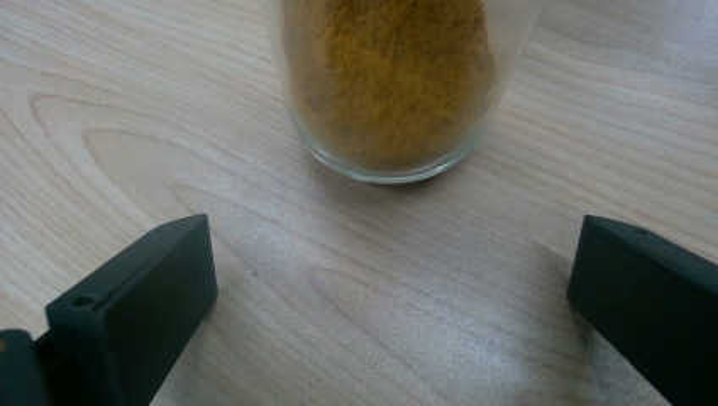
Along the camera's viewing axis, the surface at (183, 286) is 0.07 m out.
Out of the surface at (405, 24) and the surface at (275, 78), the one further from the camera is the surface at (275, 78).
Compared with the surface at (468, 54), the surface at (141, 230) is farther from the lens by 0.03 m.
